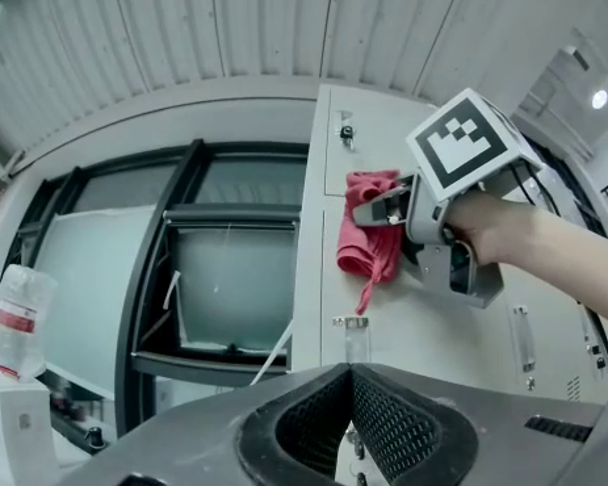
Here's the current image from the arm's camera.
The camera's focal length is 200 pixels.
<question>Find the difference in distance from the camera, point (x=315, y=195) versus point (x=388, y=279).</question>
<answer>8.0 cm</answer>
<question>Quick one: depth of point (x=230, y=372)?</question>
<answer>74.1 cm</answer>
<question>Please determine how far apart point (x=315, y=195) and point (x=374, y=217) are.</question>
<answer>11.7 cm</answer>
